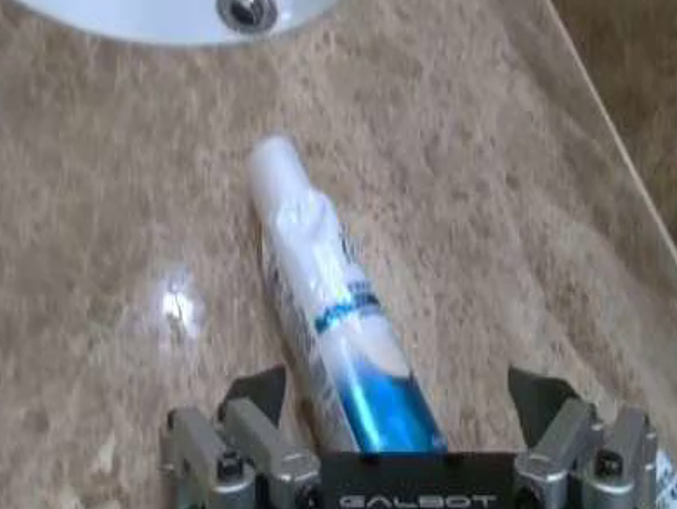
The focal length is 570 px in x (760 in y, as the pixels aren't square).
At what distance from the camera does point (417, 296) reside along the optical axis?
28.0 centimetres

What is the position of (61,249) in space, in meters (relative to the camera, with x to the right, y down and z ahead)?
(-0.120, -0.002, 0.252)

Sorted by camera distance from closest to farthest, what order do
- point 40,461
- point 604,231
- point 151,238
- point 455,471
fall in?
point 455,471, point 40,461, point 151,238, point 604,231

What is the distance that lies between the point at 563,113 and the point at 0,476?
13.46 inches

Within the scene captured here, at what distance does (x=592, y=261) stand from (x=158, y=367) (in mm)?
234

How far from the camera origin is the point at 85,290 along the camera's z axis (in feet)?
0.806

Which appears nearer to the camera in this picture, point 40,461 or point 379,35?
point 40,461

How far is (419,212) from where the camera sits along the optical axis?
30.5cm

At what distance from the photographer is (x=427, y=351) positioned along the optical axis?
266 millimetres

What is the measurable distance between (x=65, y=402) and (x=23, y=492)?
0.027 meters

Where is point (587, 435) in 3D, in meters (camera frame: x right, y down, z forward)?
(0.064, 0.035, 0.144)

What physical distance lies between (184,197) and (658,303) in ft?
0.858

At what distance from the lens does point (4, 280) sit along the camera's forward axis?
24.0 centimetres

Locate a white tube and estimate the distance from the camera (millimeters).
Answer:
(328, 297), 227 millimeters

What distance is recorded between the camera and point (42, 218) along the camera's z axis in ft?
0.842

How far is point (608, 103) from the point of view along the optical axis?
1.242ft

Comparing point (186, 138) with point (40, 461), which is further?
point (186, 138)

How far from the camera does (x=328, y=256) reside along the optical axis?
0.777ft
